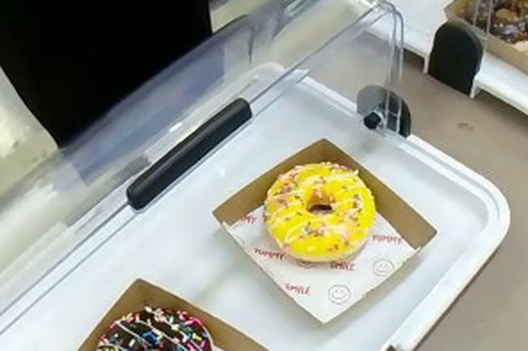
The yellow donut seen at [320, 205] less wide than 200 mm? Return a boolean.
true
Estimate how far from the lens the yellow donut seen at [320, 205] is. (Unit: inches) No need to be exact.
21 in
